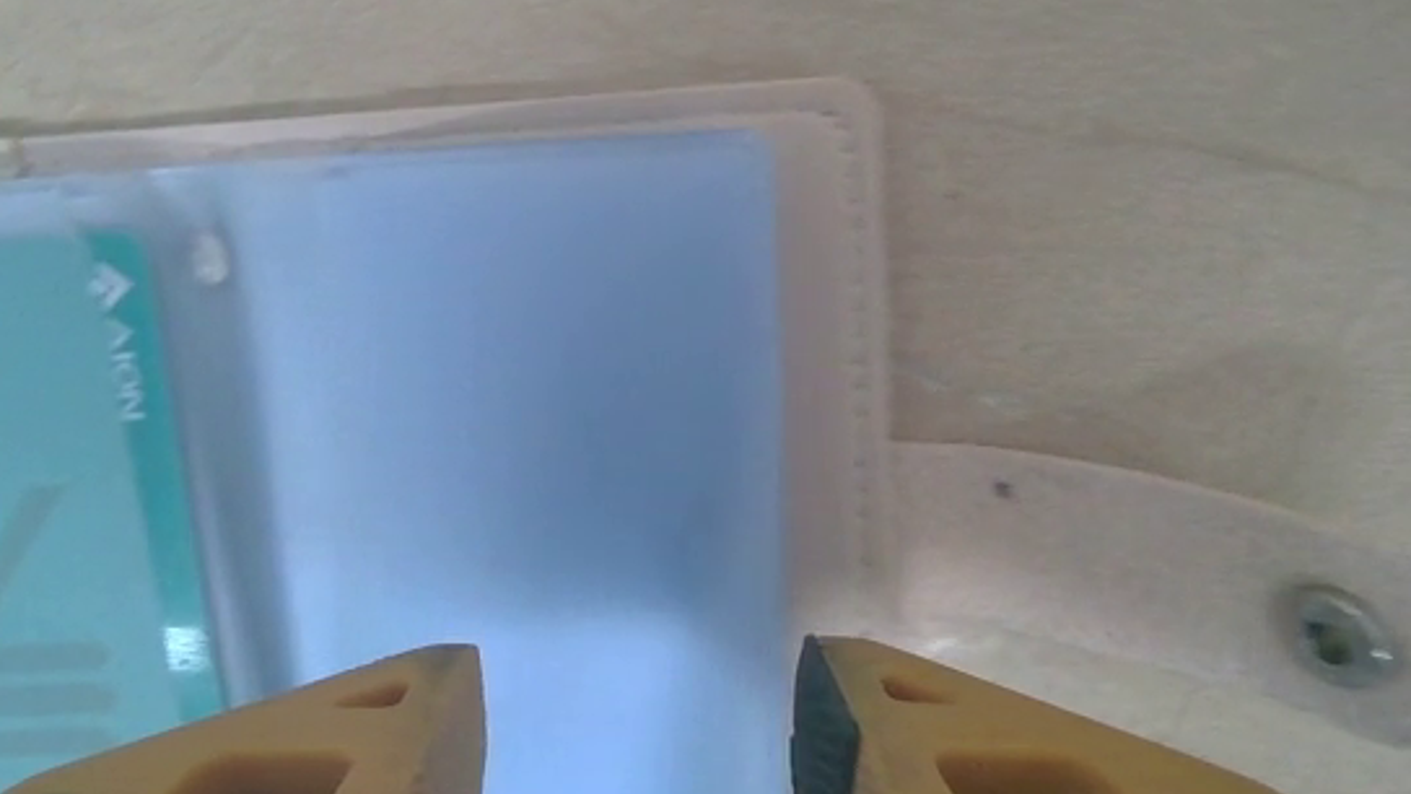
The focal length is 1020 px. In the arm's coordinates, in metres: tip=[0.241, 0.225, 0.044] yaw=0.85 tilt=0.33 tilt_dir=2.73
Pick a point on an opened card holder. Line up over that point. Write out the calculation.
Opened card holder: at (517, 432)
Spot straight below the gripper: (673, 568)
Gap right in the picture: about -0.019 m
Gap up in the picture: about 0.017 m
Picture right, in the arm's axes = (cos(yaw), sin(yaw)) = (cos(0.85), sin(0.85)) = (0.660, 0.751)
Picture up, in the arm's axes = (-sin(yaw), cos(yaw)) = (-0.751, 0.660)
Move = gap right * picture right + gap up * picture up = -0.019 * (0.660, 0.751) + 0.017 * (-0.751, 0.660) = (-0.025, -0.003) m
New position = tip + move = (0.241, 0.225) + (-0.025, -0.003) = (0.216, 0.222) m
Distance to move = sqrt((-0.025)^2 + (-0.003)^2) = 0.025 m
Lined up already (within 0.02 m)? 0.025 >= 0.02, so no
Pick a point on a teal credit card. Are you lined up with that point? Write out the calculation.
Teal credit card: at (11, 561)
Spot straight below the gripper: (673, 568)
Gap right in the picture: about -0.084 m
Gap up in the picture: about -0.002 m
Picture right, in the arm's axes = (cos(yaw), sin(yaw)) = (cos(0.85), sin(0.85)) = (0.660, 0.751)
Picture up, in the arm's axes = (-sin(yaw), cos(yaw)) = (-0.751, 0.660)
Move = gap right * picture right + gap up * picture up = -0.084 * (0.660, 0.751) + (-0.002) * (-0.751, 0.660) = (-0.054, -0.064) m
New position = tip + move = (0.241, 0.225) + (-0.054, -0.064) = (0.187, 0.161) m
Distance to move = sqrt((-0.054)^2 + (-0.064)^2) = 0.084 m
Lined up (within 0.02 m)? 0.084 >= 0.02, so no
